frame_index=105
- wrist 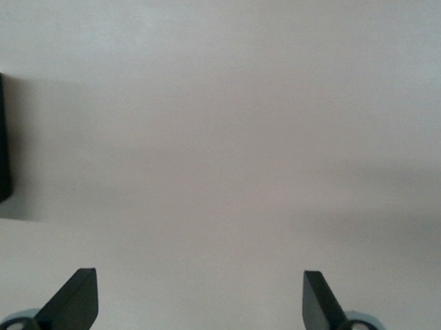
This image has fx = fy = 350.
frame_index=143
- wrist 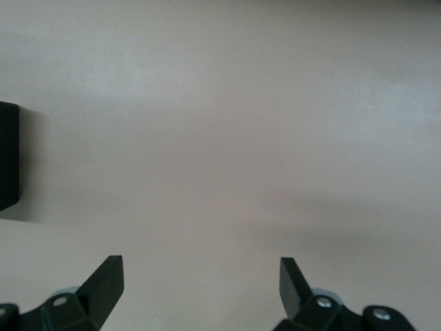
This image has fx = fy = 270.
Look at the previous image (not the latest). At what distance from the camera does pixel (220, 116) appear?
544 millimetres
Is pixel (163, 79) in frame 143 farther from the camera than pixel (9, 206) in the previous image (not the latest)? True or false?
false
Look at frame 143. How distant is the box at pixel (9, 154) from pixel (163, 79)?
360 millimetres
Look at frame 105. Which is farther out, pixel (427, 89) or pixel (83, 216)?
pixel (83, 216)
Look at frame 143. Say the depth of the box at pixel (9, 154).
553 millimetres
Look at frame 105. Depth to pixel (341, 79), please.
505 millimetres
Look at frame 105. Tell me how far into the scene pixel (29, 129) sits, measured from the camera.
596 millimetres
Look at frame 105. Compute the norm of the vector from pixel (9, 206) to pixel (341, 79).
611 millimetres
